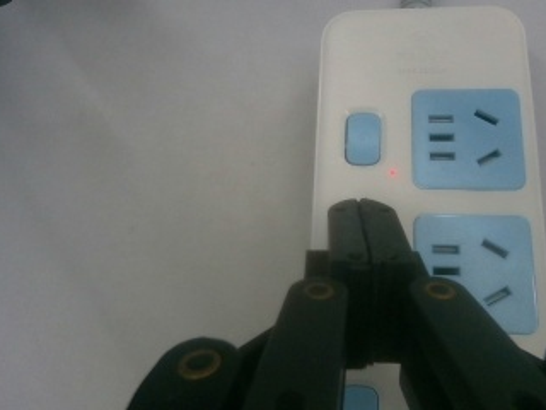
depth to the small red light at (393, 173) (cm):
11.6
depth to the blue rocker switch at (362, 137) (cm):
12.0
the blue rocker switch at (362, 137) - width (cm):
1.1
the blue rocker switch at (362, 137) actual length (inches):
0.7
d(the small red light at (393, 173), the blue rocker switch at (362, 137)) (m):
0.015
